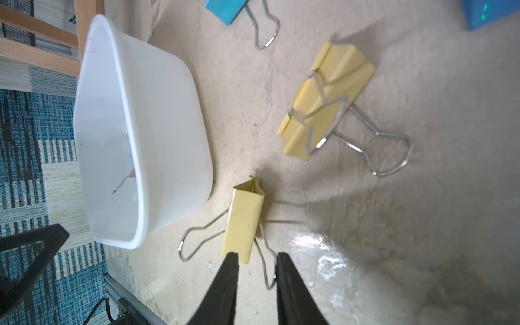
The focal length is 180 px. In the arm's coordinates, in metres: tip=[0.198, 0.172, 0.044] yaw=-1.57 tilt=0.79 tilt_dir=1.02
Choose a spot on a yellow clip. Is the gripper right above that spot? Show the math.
Yellow clip: at (244, 221)
Going straight down, the gripper lands at: (292, 238)
Error right in the image ~ -0.020 m
Error up in the image ~ 0.013 m
Image right, in the arm's axes = (cos(yaw), sin(yaw)) = (cos(-1.57), sin(-1.57)) = (0.001, -1.000)
Image up, in the arm's axes = (-sin(yaw), cos(yaw)) = (1.000, 0.001)
Move = error right * image right + error up * image up = -0.020 * (0.001, -1.000) + 0.013 * (1.000, 0.001) = (0.013, 0.020) m
Goal = tip + move = (0.198, 0.172) + (0.013, 0.020) = (0.211, 0.192) m
Distance to move = sqrt(0.013**2 + 0.020**2) = 0.024 m
Lined up (within 0.02 m)? 0.024 >= 0.02, so no
